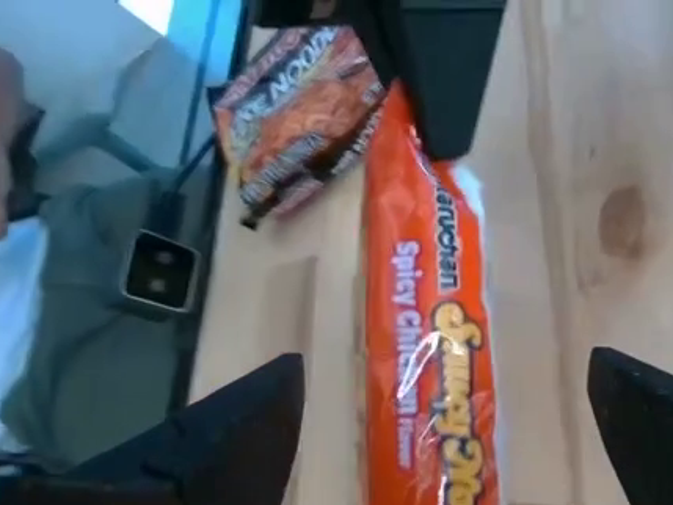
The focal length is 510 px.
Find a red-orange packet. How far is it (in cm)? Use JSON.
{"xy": [433, 499], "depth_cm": 10.6}
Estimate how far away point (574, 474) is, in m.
0.176
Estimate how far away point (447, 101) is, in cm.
12.9
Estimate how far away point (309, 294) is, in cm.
27.5
